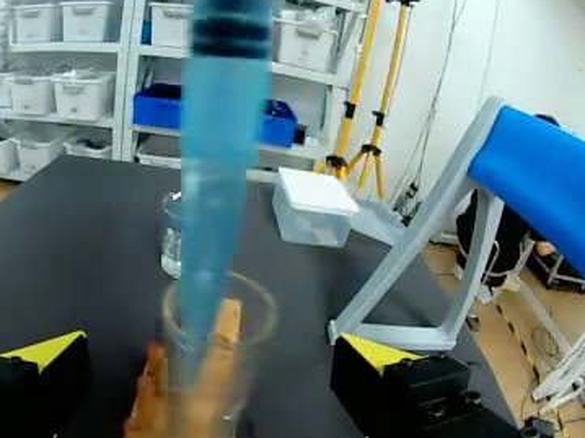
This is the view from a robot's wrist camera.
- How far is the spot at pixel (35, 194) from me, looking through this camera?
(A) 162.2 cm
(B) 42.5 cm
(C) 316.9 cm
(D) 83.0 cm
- B
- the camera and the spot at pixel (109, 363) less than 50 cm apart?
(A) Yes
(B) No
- A
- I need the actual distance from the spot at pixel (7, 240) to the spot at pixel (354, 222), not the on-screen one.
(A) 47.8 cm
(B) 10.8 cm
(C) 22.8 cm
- A
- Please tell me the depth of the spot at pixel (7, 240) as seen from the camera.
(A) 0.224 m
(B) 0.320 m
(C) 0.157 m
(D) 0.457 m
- B
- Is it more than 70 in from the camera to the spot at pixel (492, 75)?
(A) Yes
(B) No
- A
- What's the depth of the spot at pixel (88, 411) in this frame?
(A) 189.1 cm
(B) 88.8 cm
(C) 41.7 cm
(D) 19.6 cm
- D
